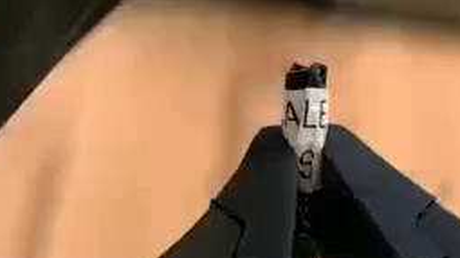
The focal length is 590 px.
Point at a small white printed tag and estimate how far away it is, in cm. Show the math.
Pixel: (303, 119)
Endpoints: (305, 65), (305, 193)
Span in pixels = 193 - 65 = 128 px
Physical span ≈ 2.0 cm
Distance from the camera = focal length * physical span / span in pixels = 590 * 2.0 / 128 = 9.2 cm
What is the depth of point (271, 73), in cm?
40.7
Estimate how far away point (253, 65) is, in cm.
40.9
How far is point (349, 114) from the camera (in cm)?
39.8
